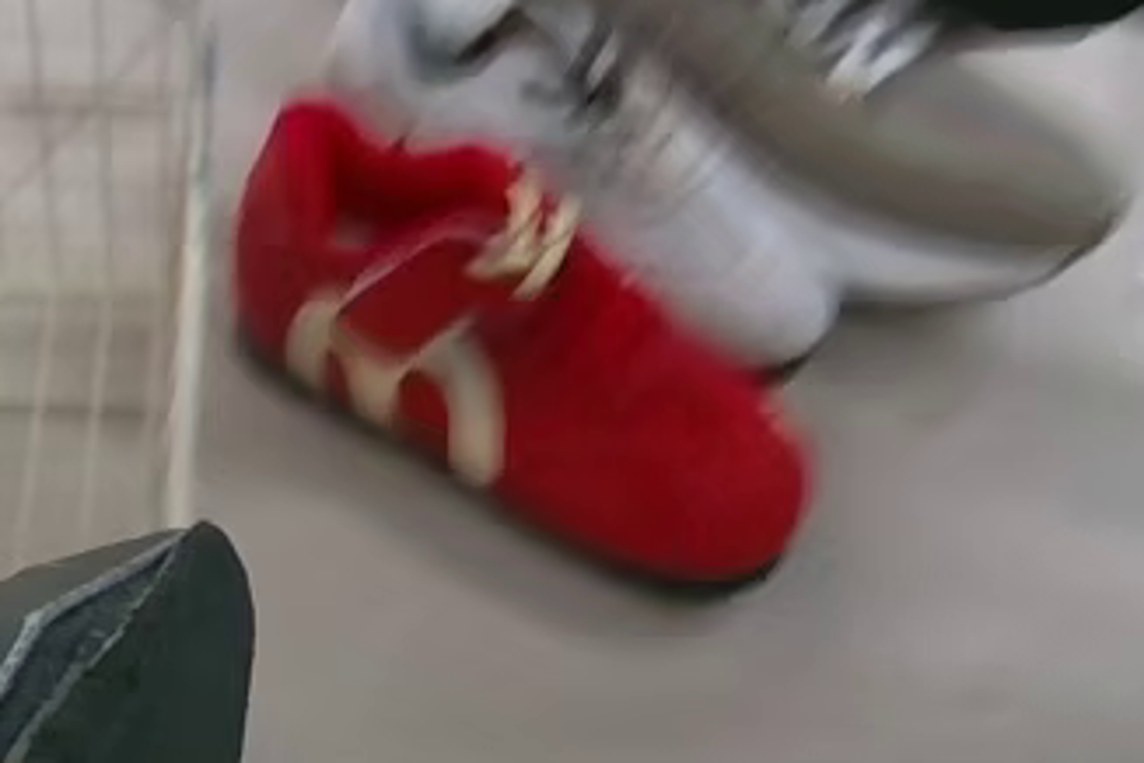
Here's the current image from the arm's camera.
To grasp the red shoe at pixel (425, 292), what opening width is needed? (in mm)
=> 65 millimeters
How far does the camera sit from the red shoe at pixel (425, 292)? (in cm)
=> 33.7 centimeters
